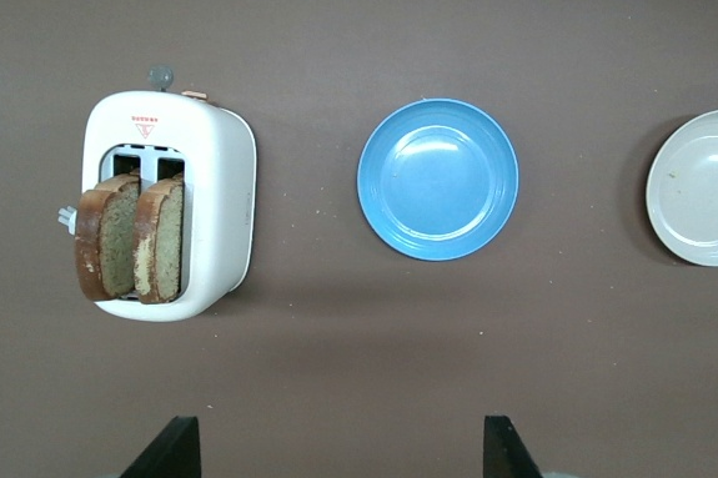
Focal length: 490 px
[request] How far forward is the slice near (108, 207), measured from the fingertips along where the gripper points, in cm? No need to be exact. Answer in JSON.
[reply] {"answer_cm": 24}
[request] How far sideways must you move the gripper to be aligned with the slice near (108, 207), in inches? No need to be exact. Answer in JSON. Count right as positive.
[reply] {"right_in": -8}
